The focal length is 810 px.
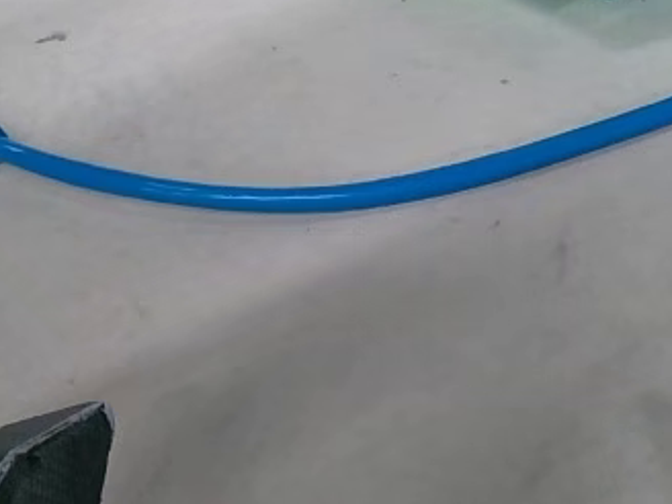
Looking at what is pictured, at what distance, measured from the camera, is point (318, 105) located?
180 mm

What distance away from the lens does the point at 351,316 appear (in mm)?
132

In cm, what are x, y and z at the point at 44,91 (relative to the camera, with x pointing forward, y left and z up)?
(19.8, 7.0, 3.9)

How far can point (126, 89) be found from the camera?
195 mm

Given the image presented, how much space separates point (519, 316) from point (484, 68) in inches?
2.97

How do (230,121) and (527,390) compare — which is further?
(230,121)

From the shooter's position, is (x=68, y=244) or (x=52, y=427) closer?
(x=52, y=427)

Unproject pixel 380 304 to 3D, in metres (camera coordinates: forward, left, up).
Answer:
(0.133, -0.007, -0.009)

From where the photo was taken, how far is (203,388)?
0.405 ft

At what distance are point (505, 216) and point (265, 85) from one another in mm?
70

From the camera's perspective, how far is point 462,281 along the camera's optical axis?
13.5 centimetres

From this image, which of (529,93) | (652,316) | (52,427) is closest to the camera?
(52,427)

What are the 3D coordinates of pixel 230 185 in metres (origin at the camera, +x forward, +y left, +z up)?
(0.161, 0.021, 0.013)

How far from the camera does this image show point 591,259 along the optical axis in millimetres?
136

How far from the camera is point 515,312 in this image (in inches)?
5.06

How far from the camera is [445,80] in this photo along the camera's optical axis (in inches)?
7.16

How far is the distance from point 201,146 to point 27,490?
0.349ft

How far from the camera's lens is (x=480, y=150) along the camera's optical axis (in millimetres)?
161

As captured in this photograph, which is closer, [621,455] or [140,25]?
[621,455]

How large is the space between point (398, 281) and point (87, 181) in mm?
70

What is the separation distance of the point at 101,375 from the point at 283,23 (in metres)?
0.116

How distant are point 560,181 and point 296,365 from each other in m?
0.062

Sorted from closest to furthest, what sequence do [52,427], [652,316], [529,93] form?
1. [52,427]
2. [652,316]
3. [529,93]
